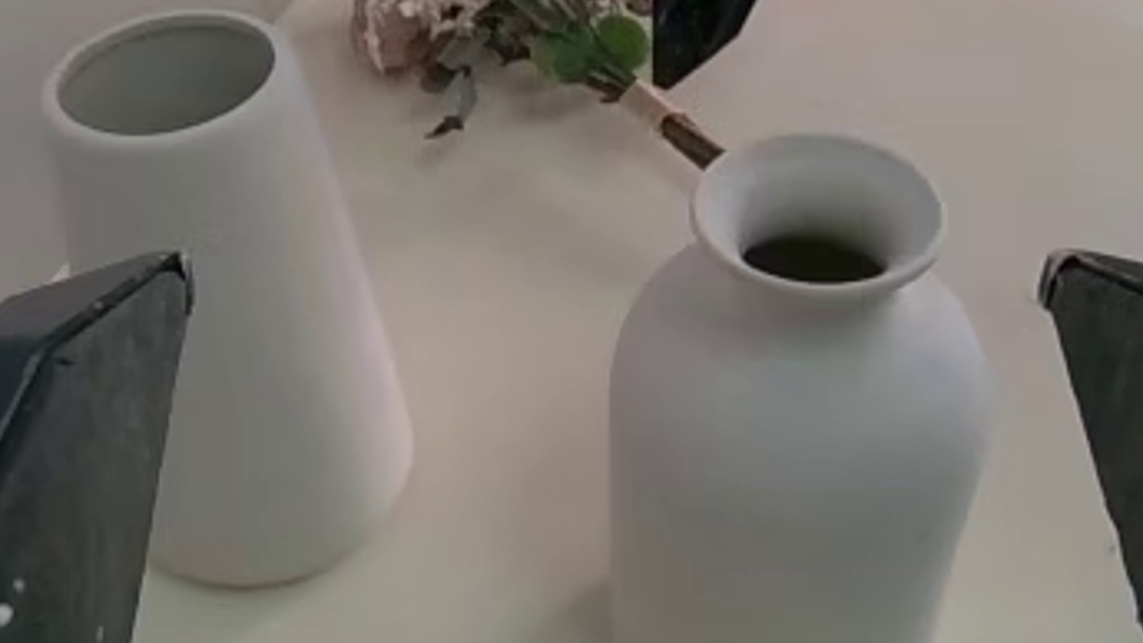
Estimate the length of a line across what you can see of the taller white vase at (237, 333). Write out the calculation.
Real size: about 14.5 cm
Opposite edges: (150, 21), (305, 573)
Size in pixels = sqrt((305 - 150)^2 + (573 - 21)^2) = 573 px
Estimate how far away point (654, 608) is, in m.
0.275
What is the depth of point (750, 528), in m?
0.242
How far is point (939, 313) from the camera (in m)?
0.241
